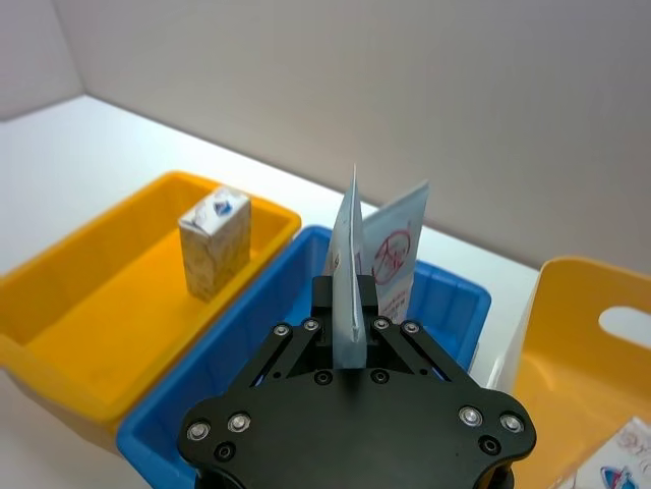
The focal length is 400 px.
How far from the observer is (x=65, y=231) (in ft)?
1.553

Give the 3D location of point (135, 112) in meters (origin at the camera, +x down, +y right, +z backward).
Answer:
(-0.238, -0.354, -0.732)

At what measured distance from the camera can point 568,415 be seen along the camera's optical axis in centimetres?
32.0

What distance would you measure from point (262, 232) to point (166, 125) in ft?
1.311

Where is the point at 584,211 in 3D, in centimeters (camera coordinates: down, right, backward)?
(-2.9, 24.9, -38.4)

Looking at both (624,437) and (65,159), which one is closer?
(624,437)

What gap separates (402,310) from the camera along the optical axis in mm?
286

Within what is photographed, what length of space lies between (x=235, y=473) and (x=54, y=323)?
1.169 ft

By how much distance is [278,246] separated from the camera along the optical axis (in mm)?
372

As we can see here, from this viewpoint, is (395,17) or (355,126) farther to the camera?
(355,126)

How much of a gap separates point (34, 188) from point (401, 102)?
490 mm

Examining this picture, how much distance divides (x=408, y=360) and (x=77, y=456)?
0.931 ft

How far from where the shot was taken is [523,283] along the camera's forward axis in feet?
1.447

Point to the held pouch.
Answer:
(352, 274)

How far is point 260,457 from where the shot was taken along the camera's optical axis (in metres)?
0.105

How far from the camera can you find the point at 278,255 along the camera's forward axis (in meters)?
0.365

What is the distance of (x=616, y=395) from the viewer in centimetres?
32.8

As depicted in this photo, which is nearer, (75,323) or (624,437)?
(624,437)
